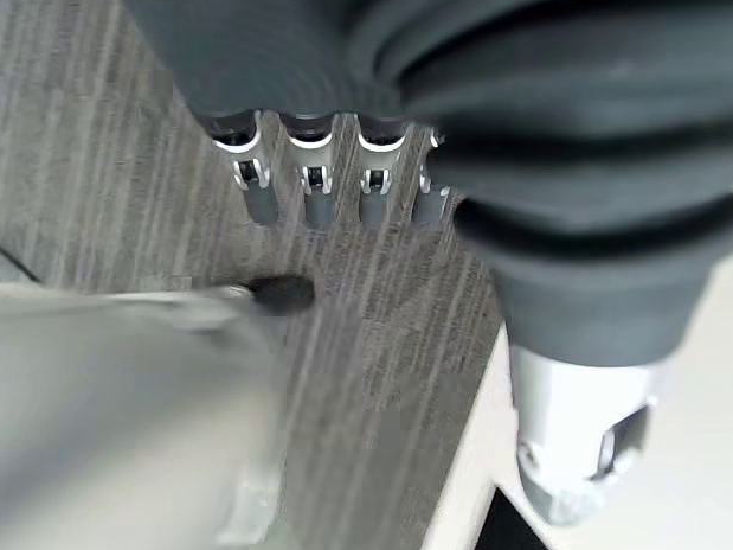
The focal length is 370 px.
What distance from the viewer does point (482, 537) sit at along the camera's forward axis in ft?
1.868

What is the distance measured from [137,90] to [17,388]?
0.597 m

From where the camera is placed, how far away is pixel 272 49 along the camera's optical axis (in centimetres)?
6.6

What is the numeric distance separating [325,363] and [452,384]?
24.6 cm

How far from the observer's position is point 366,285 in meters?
0.654

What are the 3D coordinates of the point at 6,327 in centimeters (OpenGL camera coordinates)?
(-15.2, -2.2, -15.6)

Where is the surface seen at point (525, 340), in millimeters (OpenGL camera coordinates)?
(29, -12, -66)

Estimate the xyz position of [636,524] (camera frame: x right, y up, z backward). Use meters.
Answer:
(0.272, -0.251, -0.351)

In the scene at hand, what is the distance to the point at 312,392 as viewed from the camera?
65.3 centimetres

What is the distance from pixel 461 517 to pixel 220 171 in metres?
0.731

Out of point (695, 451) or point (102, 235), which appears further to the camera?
point (102, 235)

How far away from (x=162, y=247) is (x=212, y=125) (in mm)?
572

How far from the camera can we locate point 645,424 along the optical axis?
0.267ft

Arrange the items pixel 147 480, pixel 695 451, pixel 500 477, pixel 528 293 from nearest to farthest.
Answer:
pixel 528 293
pixel 147 480
pixel 695 451
pixel 500 477

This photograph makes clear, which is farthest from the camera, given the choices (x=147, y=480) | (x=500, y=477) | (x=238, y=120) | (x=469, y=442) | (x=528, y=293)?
(x=469, y=442)

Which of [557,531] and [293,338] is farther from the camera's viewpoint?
[293,338]

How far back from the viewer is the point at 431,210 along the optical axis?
16.7 centimetres

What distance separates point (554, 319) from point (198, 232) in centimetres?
63.5

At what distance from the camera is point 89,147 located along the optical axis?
582mm

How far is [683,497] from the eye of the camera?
0.319 meters

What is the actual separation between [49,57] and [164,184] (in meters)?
0.236

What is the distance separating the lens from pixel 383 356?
0.665 meters

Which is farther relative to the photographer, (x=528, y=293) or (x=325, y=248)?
(x=325, y=248)
